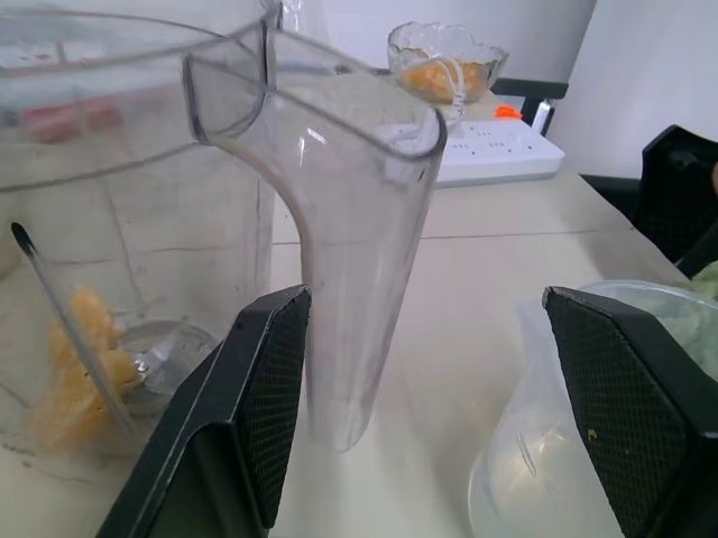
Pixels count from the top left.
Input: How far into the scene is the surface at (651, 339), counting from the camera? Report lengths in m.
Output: I'd estimate 0.069 metres.
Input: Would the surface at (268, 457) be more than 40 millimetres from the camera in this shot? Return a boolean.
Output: True
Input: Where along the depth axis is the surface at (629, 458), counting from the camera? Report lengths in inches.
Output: Roughly 2.6 inches.
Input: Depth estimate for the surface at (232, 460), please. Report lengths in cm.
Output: 5.9 centimetres.
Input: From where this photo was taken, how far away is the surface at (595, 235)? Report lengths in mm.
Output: That's 371 millimetres.
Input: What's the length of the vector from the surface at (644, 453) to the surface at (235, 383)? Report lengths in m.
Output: About 0.060 metres, straight-line.
